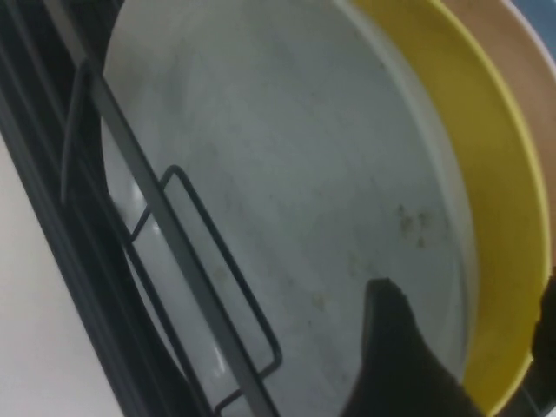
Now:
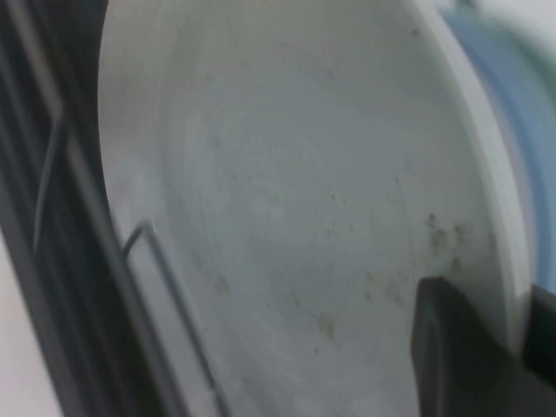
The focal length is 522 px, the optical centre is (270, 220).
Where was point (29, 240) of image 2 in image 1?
[54, 192]
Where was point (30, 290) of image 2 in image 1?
[59, 243]
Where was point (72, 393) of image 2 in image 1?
[107, 343]
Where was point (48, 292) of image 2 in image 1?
[77, 244]
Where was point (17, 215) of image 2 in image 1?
[41, 168]
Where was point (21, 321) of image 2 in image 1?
[52, 275]
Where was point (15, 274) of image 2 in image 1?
[42, 228]
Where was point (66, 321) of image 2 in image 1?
[97, 272]
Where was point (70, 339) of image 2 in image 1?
[103, 290]
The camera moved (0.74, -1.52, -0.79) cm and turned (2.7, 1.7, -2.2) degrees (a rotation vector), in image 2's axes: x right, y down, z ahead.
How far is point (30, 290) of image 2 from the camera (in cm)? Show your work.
Match in image 1: (59, 243)
Lens distortion: small
With the camera's turn undone = (59, 243) rotated by (-2.7, -1.7, 2.2) degrees = (39, 260)
Parallax in y = 260 - 290 = -30 px
Pixels from centre = 260 - 220 = 40 px
Depth = (focal length × move down - pixels from centre × move ahead) / parallax = (522 × (-1.52) - 40 × (-0.79)) / (-30) = (-793.44 - (-31.6)) / (-30) = -761.84 / (-30) = 25.4 cm
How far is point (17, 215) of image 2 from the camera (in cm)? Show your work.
Match in image 1: (41, 168)
Lens distortion: small
With the camera's turn undone = (41, 168) rotated by (-2.7, -1.7, 2.2) degrees = (25, 183)
Parallax in y = 183 - 215 = -32 px
Pixels from centre = 183 - 220 = -37 px
Depth = (focal length × move down - pixels from centre × move ahead) / parallax = (522 × (-1.52) - (-37) × (-0.79)) / (-32) = (-793.44 - 29.23) / (-32) = -822.67 / (-32) = 25.7 cm
